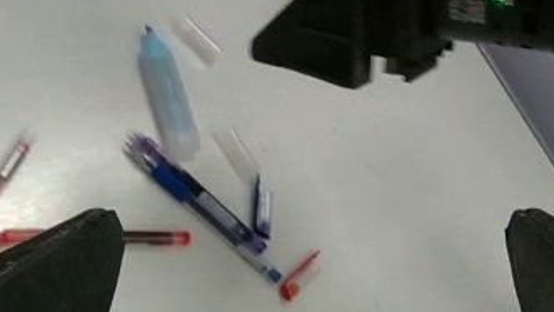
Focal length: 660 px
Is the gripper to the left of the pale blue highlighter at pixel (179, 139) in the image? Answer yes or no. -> no
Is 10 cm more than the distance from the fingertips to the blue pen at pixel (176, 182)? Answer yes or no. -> no
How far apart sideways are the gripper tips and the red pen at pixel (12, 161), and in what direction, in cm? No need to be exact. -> Close to 18 cm left.
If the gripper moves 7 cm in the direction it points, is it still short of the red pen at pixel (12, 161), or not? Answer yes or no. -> yes
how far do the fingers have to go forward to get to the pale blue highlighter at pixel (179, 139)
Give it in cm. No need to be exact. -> Something like 21 cm.
